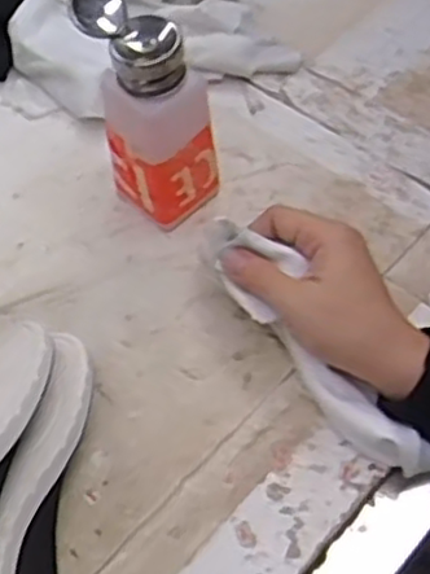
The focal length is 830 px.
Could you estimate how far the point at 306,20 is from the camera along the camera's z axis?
2.165 ft

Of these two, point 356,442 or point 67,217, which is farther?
point 67,217

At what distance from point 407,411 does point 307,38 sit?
32.1cm

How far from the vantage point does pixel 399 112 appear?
0.613 meters

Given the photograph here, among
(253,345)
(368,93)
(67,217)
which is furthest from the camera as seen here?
(368,93)

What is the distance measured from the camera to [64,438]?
423mm

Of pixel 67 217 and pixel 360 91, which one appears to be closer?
pixel 67 217

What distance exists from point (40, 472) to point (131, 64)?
22.0 cm

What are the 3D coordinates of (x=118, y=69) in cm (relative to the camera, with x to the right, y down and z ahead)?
(-5.4, -12.3, 45.6)

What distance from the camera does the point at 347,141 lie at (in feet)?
1.947

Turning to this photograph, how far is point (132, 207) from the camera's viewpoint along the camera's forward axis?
0.554 m

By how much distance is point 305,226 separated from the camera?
1.561ft

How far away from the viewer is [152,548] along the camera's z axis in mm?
439

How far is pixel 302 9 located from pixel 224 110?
0.137 metres

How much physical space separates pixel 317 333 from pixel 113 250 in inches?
6.20

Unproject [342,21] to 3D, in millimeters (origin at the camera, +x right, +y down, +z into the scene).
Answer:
(104, -216, 663)

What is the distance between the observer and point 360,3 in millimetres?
684

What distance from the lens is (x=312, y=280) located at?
46.0 centimetres

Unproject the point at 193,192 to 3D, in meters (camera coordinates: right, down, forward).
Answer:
(-0.014, -0.062, 0.533)

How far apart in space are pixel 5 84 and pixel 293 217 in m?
0.273

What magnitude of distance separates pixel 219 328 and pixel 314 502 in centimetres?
11.4

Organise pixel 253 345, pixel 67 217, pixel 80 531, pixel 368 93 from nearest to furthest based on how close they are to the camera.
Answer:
1. pixel 80 531
2. pixel 253 345
3. pixel 67 217
4. pixel 368 93
